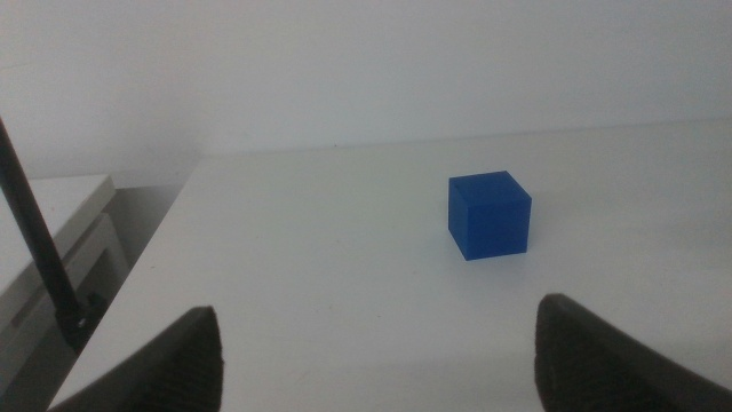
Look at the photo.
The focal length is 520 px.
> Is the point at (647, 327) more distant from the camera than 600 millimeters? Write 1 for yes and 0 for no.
0
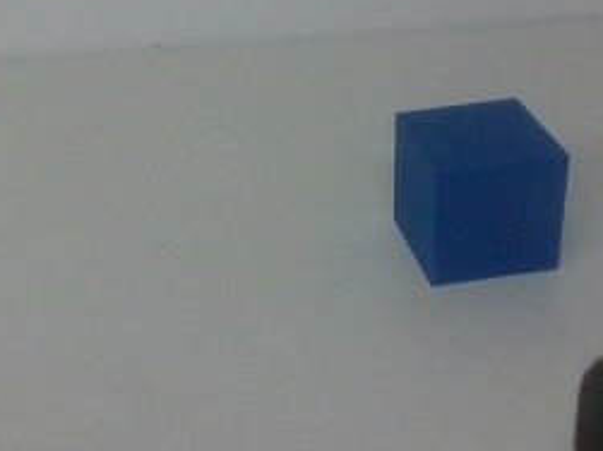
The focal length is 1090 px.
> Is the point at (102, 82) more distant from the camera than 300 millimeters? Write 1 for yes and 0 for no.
1
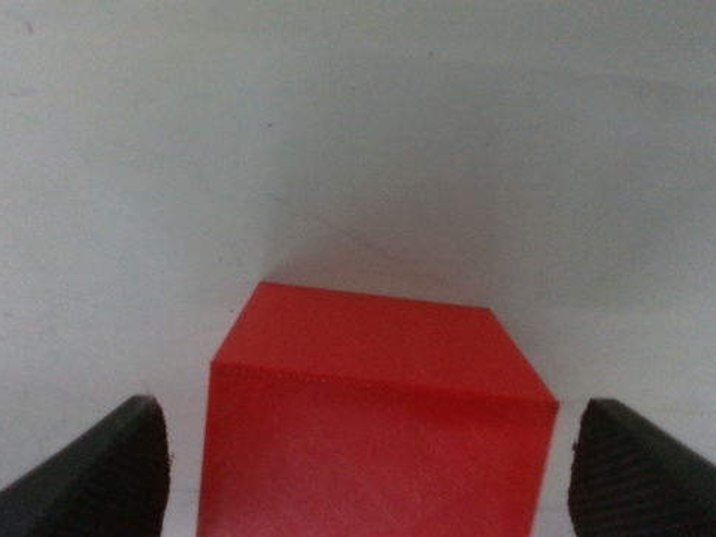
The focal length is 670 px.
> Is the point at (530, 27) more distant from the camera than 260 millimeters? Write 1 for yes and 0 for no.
0
